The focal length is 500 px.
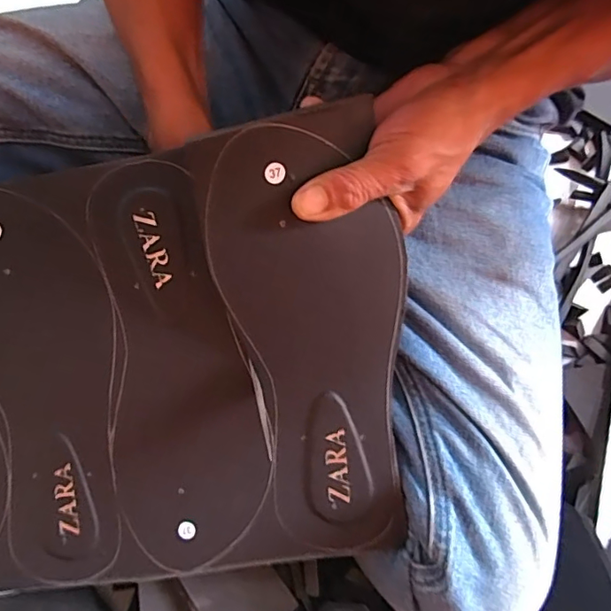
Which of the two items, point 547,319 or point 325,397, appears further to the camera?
point 547,319

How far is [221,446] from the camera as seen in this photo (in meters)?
0.30

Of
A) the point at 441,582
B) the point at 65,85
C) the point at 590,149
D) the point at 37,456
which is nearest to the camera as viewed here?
the point at 441,582

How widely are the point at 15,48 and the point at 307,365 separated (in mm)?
300

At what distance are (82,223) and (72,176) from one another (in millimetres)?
27

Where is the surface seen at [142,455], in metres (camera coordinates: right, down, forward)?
(-0.104, 0.093, 0.308)

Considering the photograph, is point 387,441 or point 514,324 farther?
point 514,324

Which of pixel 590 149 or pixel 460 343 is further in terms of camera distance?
pixel 590 149

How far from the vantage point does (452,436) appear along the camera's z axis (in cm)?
30.2

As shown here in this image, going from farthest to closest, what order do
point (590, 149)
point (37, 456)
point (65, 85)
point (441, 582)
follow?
point (590, 149), point (65, 85), point (37, 456), point (441, 582)

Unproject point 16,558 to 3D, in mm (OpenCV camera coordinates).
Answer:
(-186, 161, 309)

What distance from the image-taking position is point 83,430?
30.7 cm

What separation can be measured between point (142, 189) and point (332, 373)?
15.4cm

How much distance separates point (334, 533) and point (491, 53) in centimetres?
28.5

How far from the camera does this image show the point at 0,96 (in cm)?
32.4

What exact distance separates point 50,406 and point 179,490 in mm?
96

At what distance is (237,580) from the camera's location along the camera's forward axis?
0.33 meters

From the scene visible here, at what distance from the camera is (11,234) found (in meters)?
0.29

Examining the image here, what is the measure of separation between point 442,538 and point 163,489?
0.17 meters

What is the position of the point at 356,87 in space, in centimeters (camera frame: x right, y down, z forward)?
(3.3, -14.8, 33.9)

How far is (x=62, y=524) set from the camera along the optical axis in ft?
1.02

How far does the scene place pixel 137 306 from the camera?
0.29 meters

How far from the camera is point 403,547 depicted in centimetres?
30.2
